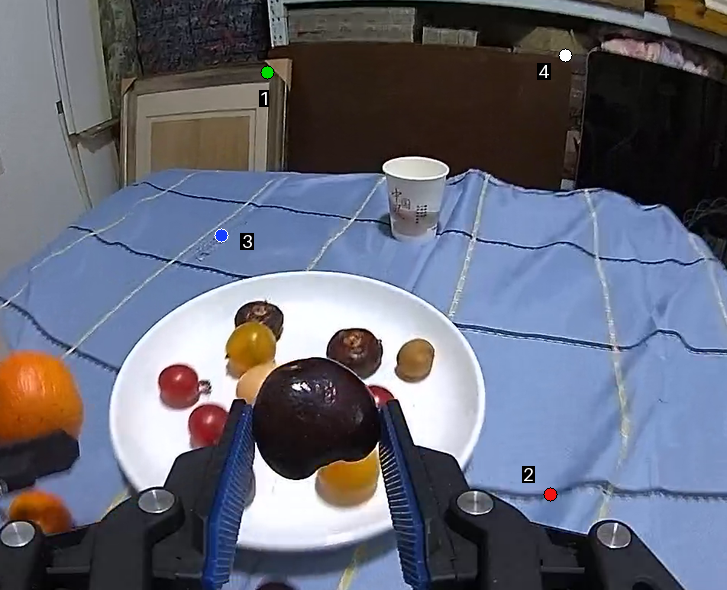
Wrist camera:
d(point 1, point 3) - 94 cm
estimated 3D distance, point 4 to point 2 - 126 cm
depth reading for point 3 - 56 cm
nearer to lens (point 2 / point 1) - Point 2
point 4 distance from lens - 112 cm
